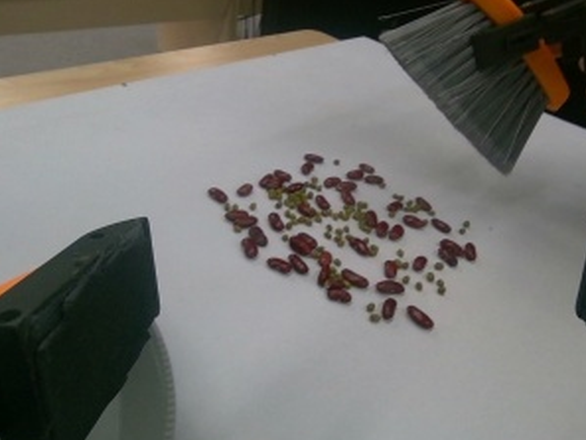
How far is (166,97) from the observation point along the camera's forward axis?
1.344ft

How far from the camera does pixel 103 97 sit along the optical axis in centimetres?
39.4

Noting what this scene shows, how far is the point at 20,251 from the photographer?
242 millimetres

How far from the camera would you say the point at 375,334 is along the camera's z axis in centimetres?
22.7

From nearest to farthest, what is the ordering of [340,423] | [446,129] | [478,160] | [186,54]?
1. [340,423]
2. [478,160]
3. [446,129]
4. [186,54]

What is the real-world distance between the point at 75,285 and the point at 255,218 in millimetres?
220

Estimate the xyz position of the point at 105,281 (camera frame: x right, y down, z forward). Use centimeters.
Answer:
(-3.1, 1.0, 7.2)

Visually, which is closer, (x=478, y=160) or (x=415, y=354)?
(x=415, y=354)

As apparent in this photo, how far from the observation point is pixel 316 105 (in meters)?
0.44

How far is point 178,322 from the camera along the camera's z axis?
218 millimetres

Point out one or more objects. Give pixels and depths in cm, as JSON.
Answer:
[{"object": "bristles", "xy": [476, 81], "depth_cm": 29.0}]

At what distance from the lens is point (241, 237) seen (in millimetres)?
274

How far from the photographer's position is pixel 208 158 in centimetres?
33.9

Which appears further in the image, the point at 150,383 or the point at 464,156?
the point at 464,156

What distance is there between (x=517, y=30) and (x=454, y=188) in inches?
5.11

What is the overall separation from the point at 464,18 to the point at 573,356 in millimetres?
220

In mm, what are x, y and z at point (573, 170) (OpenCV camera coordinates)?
(283, -50, 412)

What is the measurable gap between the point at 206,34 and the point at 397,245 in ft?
5.53
